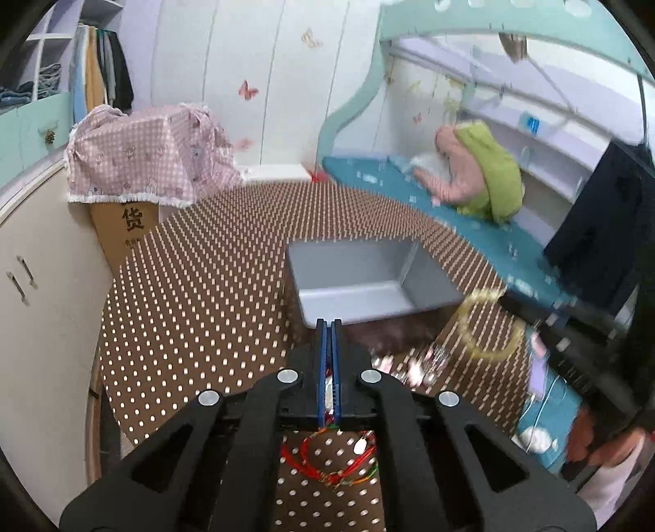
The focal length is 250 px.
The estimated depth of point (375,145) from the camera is 1657 millimeters.
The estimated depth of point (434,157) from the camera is 1382 millimeters.
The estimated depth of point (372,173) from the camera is 1491 millimeters.
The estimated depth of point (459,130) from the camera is 1182 millimeters.
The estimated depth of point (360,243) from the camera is 246 millimeters.
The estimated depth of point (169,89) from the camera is 978 millimeters.
